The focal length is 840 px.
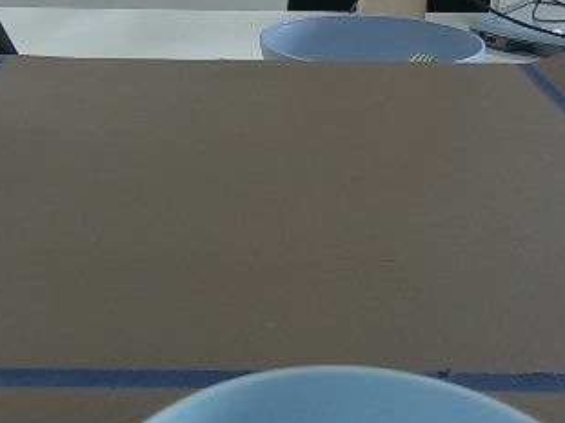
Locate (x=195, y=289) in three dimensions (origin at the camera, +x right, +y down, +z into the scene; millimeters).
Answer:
(-34, 31, 335)

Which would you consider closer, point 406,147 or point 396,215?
point 396,215

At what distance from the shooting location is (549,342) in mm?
307

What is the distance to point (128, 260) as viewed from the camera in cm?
35.6

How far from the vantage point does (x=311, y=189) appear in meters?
0.425

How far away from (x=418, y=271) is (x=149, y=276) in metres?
0.110

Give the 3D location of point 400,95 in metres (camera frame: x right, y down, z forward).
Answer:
(0.080, -0.079, 0.568)

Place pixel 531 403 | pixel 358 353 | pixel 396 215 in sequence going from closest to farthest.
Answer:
pixel 531 403
pixel 358 353
pixel 396 215

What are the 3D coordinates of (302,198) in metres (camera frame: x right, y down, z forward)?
(0.010, -0.006, 0.416)

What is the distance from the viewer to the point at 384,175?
44.3 centimetres

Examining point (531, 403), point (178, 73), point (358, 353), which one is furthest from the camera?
point (178, 73)

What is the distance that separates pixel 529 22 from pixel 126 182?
2.689 feet

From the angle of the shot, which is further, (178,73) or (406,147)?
(178,73)

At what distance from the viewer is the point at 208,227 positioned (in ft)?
1.264

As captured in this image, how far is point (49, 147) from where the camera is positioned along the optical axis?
18.55 inches

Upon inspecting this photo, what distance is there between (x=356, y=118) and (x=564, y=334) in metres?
0.243

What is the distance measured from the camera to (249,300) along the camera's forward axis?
329 millimetres

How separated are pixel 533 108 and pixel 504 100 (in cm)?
2.2

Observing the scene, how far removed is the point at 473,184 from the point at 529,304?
0.117 m

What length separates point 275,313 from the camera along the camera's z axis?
12.65 inches

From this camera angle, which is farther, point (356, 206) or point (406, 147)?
point (406, 147)

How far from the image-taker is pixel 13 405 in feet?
0.885

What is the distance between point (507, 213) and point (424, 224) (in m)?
0.044
